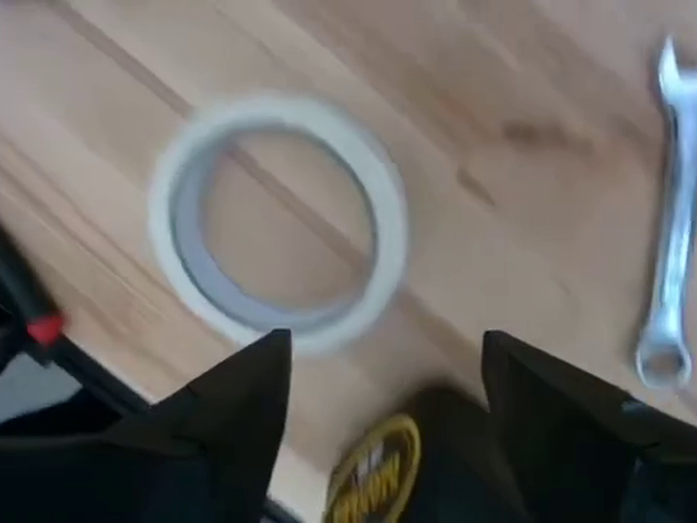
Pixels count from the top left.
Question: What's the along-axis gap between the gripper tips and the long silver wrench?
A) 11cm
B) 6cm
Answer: B

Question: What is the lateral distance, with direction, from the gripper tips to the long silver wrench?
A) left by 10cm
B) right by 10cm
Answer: B

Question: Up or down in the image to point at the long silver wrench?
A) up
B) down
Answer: A

